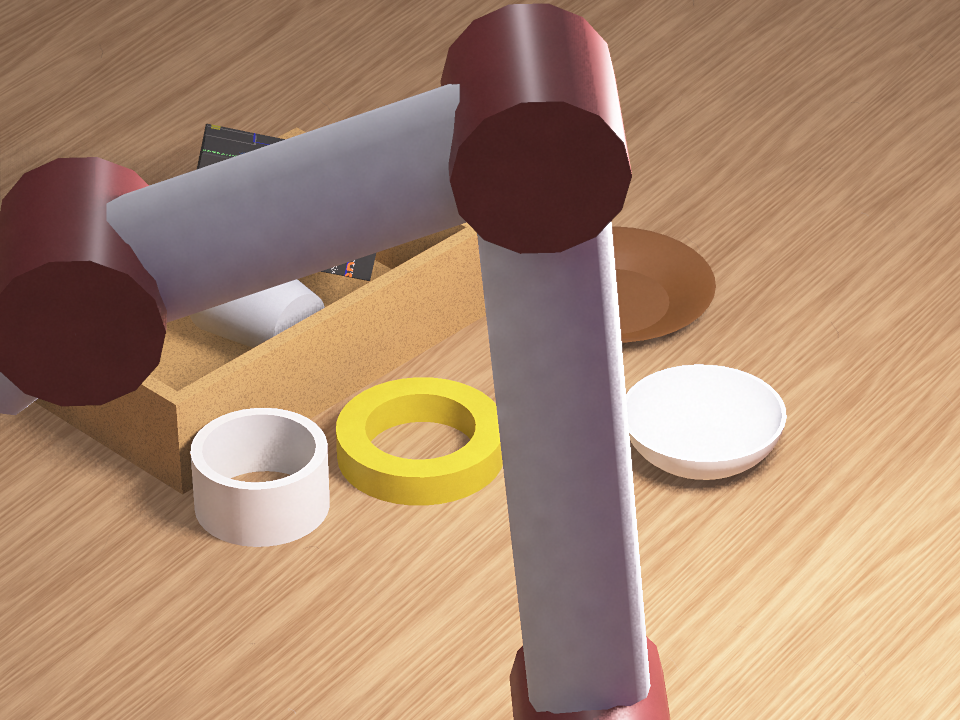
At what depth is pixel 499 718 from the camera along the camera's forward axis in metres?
2.134

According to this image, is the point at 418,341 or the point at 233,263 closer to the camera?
the point at 233,263

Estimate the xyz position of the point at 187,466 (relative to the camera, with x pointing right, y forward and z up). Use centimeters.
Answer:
(-19.8, 231.6, -7.2)

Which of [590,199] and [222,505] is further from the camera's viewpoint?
[222,505]

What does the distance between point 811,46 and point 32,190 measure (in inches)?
49.68

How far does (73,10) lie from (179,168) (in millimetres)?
273

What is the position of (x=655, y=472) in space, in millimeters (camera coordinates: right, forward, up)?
(120, 2341, -77)

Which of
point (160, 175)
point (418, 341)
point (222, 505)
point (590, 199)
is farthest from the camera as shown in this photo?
point (160, 175)

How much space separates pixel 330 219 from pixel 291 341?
2.385 feet

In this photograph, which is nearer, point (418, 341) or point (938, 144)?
point (418, 341)

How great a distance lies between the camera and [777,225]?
2.593 meters

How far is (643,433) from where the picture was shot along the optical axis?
2.357 m

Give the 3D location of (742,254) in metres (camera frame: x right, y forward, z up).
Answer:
(0.196, 2.561, 0.079)

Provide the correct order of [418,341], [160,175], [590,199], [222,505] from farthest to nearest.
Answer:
1. [160,175]
2. [418,341]
3. [222,505]
4. [590,199]

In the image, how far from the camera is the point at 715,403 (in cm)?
238.3

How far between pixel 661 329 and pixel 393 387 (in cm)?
20.8

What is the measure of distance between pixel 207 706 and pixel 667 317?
51.8 centimetres

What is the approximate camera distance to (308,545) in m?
2.278

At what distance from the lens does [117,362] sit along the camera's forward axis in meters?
1.637

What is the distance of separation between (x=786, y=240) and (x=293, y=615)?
22.15 inches

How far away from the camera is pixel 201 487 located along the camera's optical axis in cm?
227.3

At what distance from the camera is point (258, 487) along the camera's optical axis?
225.1 cm

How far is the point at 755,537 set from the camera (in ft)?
7.485
